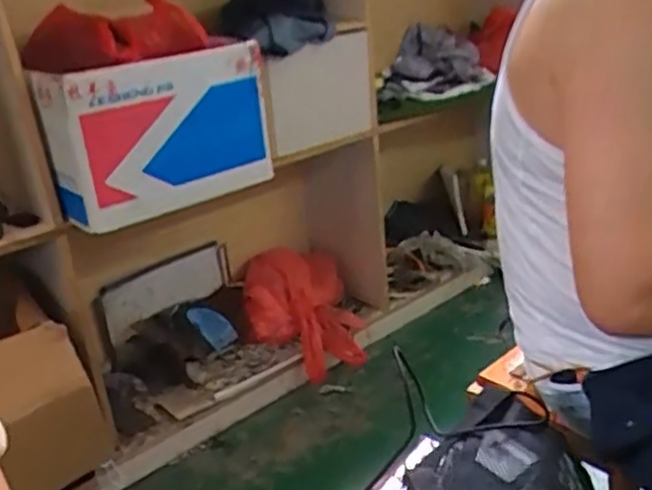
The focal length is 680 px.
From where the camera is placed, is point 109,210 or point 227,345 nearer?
point 109,210

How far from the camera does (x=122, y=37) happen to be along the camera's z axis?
1.26 meters

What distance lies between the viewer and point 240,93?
1.20 m

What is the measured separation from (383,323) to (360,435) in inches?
16.43

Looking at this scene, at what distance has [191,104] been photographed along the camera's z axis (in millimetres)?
1192

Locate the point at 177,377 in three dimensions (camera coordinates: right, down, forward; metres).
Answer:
(-0.339, 0.304, 1.558)

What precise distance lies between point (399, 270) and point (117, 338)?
0.85 metres

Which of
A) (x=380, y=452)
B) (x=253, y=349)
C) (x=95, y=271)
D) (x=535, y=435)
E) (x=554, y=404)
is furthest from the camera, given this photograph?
(x=253, y=349)

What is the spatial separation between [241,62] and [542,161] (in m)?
0.68

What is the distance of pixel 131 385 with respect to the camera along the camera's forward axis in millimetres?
1623

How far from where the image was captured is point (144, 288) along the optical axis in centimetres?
167.2

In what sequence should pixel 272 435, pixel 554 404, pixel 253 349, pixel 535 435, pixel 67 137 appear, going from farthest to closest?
pixel 253 349
pixel 272 435
pixel 67 137
pixel 554 404
pixel 535 435

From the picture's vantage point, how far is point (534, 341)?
0.84 metres

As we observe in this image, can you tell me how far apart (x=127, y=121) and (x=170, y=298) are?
0.67m

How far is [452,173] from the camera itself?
77.05 inches

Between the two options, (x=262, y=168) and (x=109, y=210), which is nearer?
(x=109, y=210)

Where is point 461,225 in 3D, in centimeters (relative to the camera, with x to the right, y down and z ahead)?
(42.3, -6.0, 212.9)

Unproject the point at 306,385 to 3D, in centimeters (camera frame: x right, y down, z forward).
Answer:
(-4.8, 34.6, 167.5)

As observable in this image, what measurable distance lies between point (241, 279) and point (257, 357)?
23.5 cm

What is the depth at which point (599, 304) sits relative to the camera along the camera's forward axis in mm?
595

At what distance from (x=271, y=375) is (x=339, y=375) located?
0.732ft

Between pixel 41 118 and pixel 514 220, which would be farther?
pixel 41 118

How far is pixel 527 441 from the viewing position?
0.73 metres
